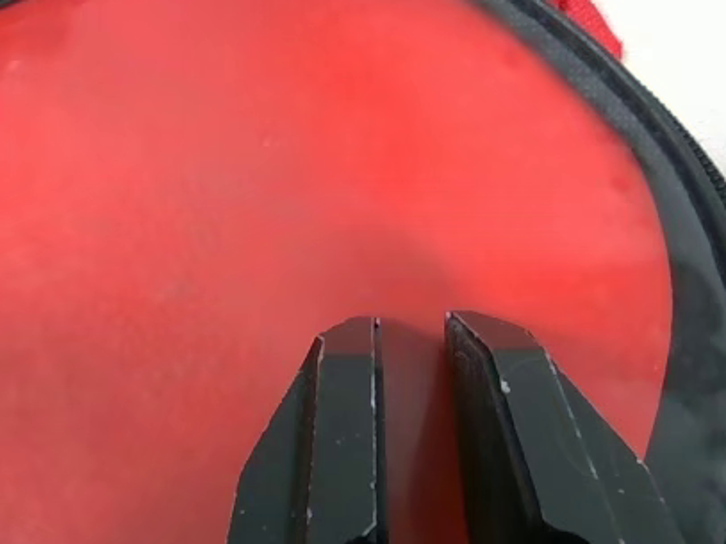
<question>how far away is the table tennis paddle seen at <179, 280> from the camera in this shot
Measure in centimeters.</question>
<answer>Estimated at 11.0 centimeters.</answer>
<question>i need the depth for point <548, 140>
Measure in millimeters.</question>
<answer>Point <548, 140> sits about 120 millimeters away.</answer>
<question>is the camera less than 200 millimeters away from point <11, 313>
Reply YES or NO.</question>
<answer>YES</answer>
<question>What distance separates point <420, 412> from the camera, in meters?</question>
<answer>Its depth is about 0.098 meters.</answer>
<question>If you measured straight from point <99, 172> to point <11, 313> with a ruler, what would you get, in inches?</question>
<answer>Straight line: 1.1 inches.</answer>
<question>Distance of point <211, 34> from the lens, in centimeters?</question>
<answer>I'd estimate 13.0 centimeters.</answer>
